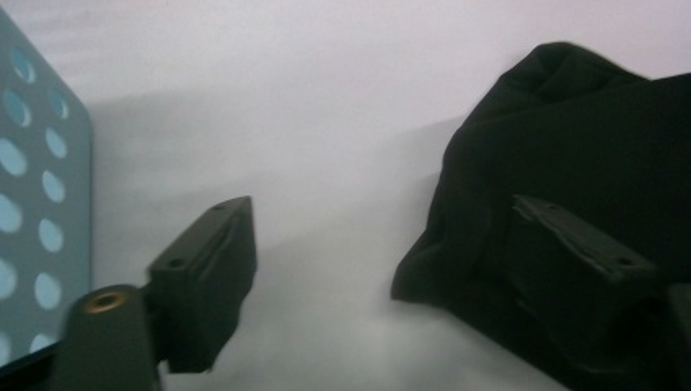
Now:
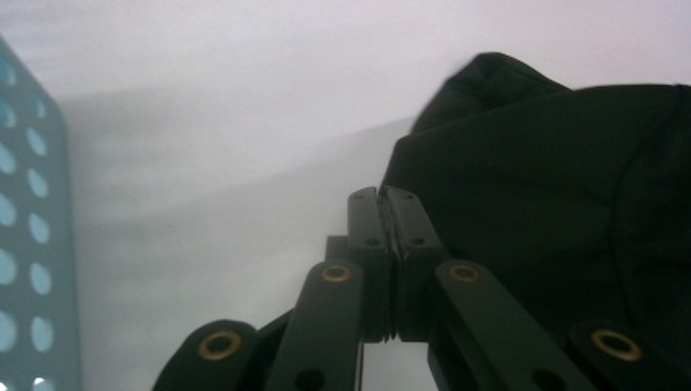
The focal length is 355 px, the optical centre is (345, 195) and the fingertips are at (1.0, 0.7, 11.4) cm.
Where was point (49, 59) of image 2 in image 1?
[81, 64]
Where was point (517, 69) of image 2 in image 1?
[586, 60]
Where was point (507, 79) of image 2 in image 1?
[575, 71]
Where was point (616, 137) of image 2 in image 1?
out of view
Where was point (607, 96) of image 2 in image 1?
out of view
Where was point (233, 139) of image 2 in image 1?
[266, 142]
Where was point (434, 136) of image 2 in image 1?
[496, 127]
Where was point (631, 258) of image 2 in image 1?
out of view
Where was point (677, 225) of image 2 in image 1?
out of view
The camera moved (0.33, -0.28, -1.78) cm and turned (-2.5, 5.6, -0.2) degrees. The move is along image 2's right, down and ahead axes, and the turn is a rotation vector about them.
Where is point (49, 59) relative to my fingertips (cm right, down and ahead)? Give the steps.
Same point in image 1: (81, 64)
Lens distortion: small
Corrected for the turn = (81, 64) rotated by (2.5, -5.6, 0.2) degrees = (17, 33)
Parallax in x = 17 − 49 = -32 px
Pixels from centre = 17 − 345 = -328 px
Depth = (focal length × move right − pixels from centre × move ahead) ÷ parallax = (355 × 0.33 − (-328) × (-1.78)) ÷ (-32) = (117.15 − 583.84) ÷ (-32) = -466.69 ÷ (-32) = 14.6 cm
Right of the camera ≈ -12.3 cm
Down from the camera ≈ -5.7 cm
From the fingertips = (right, down, depth) − fingertips = (-12.3, -5.7, 14.6) − (1.0, 0.7, 11.4) = (-13.3, -6.4, 3.2) cm
Between the fingers? no
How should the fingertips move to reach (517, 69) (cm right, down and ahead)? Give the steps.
Same point in image 1: (586, 60)
Lens distortion: small
Corrected for the turn = (586, 60) rotated by (2.5, -5.6, 0.2) degrees = (542, 51)
Parallax in x = 542 − 517 = 25 px
Pixels from centre = 542 − 345 = 197 px
Depth = (focal length × move right − pixels from centre × move ahead) ÷ parallax = (355 × 0.33 − 197 × (-1.78)) ÷ 25 = (117.15 − (-350.66)) ÷ 25 = 467.81 ÷ 25 = 18.7 cm
Right of the camera = (x − centre x) × depth ÷ focal length = (517 − 345) × 18.7 ÷ 355 = 9.1 cm
Down from the camera = (y − centre y) × depth ÷ focal length = (69 − 195) × 18.7 ÷ 355 = -6.6 cm
From the fingertips = (right, down, depth) − fingertips = (9.1, -6.6, 18.7) − (1.0, 0.7, 11.4) = (8.1, -7.3, 7.3) cm
Between the fingers? no
